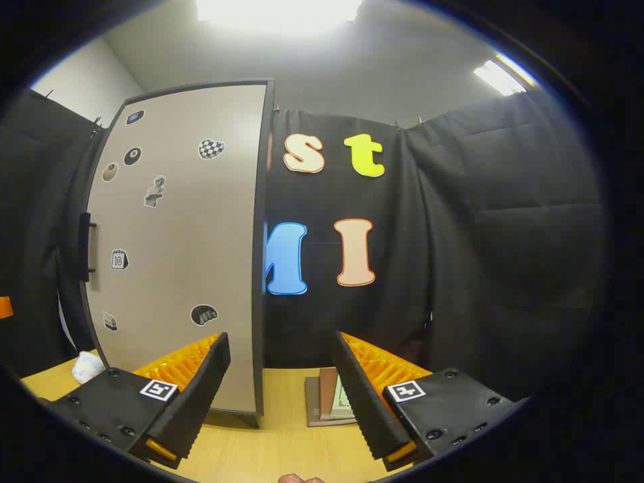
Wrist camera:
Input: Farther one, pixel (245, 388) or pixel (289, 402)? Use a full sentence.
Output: Seen from the camera, of pixel (245, 388) and pixel (289, 402) the further one is pixel (289, 402).
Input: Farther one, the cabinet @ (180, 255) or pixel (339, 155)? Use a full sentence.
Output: Seen from the camera, of the cabinet @ (180, 255) and pixel (339, 155) the further one is pixel (339, 155).
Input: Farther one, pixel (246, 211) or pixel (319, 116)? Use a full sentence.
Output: Seen from the camera, of pixel (246, 211) and pixel (319, 116) the further one is pixel (319, 116).
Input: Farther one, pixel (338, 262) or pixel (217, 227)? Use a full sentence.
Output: Seen from the camera, of pixel (338, 262) and pixel (217, 227) the further one is pixel (338, 262).
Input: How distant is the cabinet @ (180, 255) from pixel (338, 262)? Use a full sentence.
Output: The distance of pixel (338, 262) from the cabinet @ (180, 255) is about 30.8 inches.
